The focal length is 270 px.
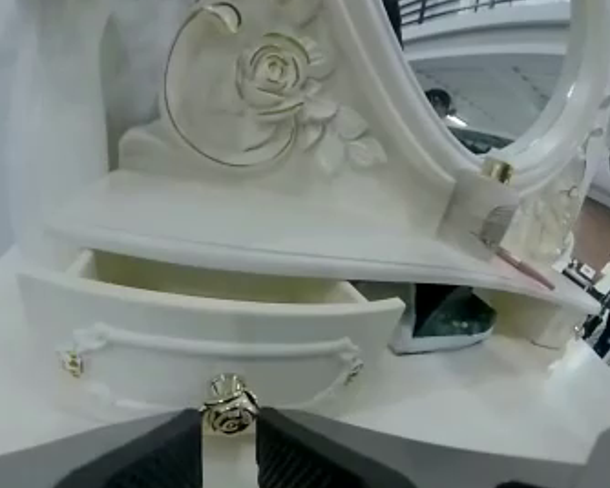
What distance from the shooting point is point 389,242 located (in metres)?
0.226

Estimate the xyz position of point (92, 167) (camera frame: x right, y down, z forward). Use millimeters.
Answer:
(-173, -71, 185)

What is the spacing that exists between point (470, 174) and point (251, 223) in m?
0.242

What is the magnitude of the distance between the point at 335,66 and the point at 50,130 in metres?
0.240

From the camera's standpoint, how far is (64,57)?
0.443 feet

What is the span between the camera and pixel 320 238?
179mm

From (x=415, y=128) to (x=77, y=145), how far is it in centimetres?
30.4

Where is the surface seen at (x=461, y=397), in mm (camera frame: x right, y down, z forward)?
(147, 130, 224)

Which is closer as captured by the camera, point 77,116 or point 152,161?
point 77,116

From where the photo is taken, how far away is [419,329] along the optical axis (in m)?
0.244

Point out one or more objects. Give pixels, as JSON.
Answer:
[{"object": "gold rose-shaped knob", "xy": [229, 404]}]

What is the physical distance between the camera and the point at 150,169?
21.9 centimetres

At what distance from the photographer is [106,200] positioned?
5.63 inches

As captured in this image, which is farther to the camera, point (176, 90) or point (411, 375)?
point (411, 375)

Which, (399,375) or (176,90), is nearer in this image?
(176,90)

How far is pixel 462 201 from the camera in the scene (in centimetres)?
28.3

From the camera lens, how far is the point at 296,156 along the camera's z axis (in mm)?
259

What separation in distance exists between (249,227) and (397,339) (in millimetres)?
171
